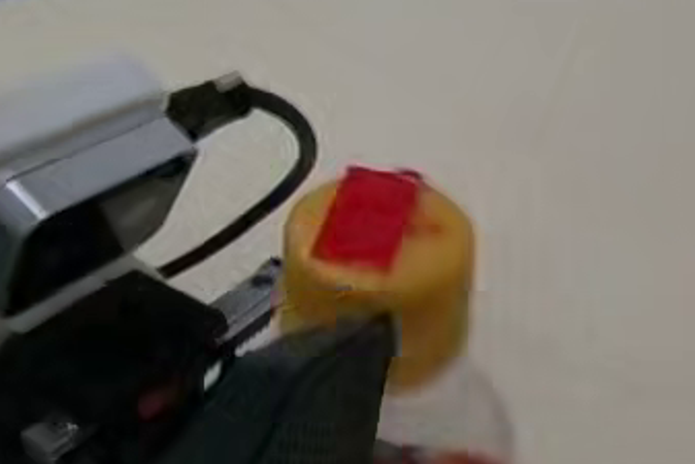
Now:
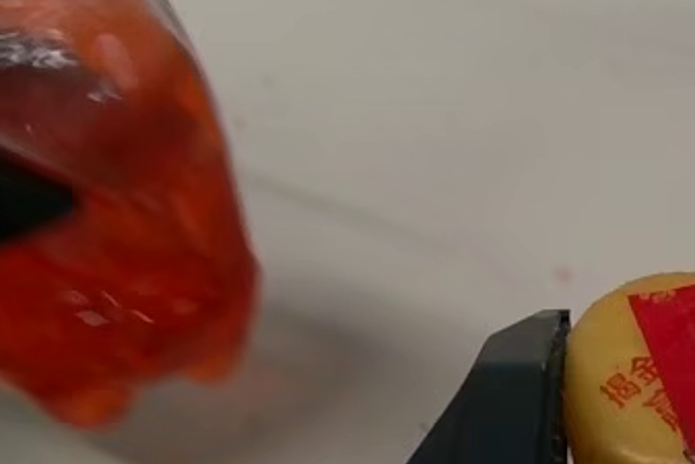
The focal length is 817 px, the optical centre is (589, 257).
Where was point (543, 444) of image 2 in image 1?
on the gripper
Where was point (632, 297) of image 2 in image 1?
moved
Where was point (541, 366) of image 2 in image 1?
on the gripper
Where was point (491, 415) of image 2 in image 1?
on the gripper
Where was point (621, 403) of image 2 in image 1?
out of view
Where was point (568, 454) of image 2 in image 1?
on the gripper
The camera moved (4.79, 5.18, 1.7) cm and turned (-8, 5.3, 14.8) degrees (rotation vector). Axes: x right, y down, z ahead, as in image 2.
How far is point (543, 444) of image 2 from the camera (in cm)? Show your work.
Match in image 1: it moves with the camera, so can't triangulate
Estimated depth ≈ 6.8 cm
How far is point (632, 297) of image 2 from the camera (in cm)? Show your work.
Match in image 1: it moved, so can't triangulate
Estimated depth ≈ 9.1 cm
